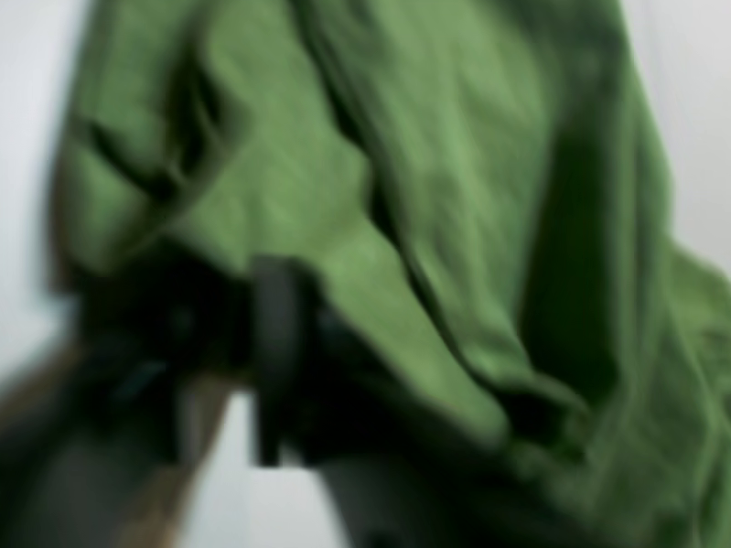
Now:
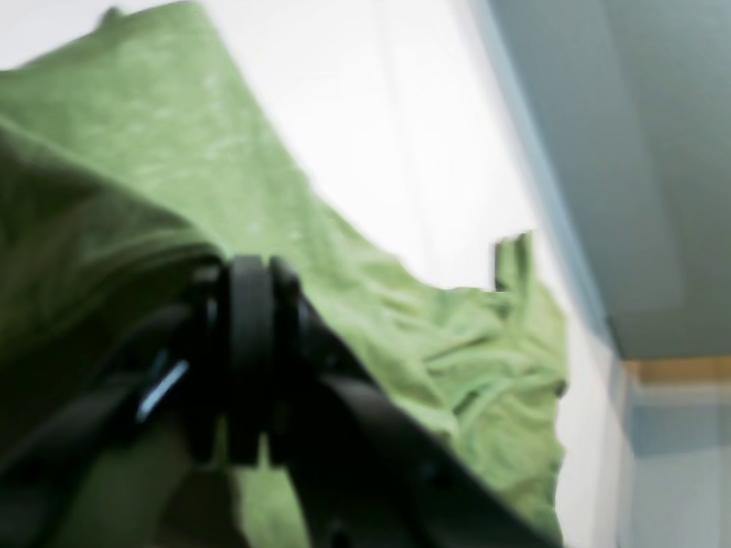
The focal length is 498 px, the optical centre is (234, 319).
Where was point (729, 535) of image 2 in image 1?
out of view
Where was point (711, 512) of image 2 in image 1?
out of view
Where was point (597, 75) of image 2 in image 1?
out of view
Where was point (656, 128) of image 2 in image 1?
out of view
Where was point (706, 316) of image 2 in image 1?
out of view
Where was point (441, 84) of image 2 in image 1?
out of view
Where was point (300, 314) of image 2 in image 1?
on the gripper
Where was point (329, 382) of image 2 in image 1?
on the gripper
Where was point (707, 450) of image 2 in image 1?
out of view
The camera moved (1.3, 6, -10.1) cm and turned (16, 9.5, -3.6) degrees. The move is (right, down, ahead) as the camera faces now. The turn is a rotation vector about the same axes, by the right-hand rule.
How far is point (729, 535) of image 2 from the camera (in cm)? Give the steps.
Same point in image 1: out of view, so can't triangulate
Depth: about 60.8 cm
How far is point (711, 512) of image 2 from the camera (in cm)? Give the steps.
Same point in image 1: out of view, so can't triangulate
Depth: about 63.5 cm
